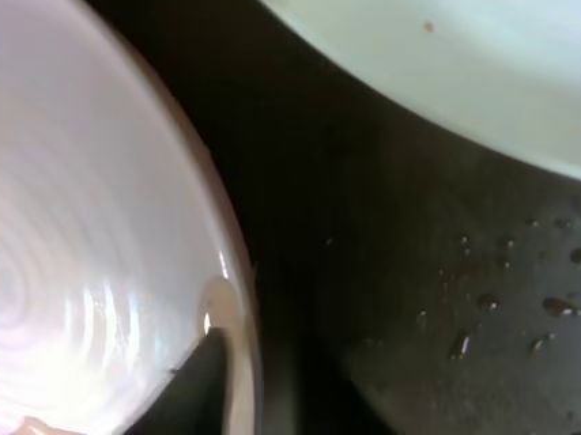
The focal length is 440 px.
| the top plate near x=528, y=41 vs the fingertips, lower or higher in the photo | Higher. |
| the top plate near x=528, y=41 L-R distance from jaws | Right 4.4cm. |
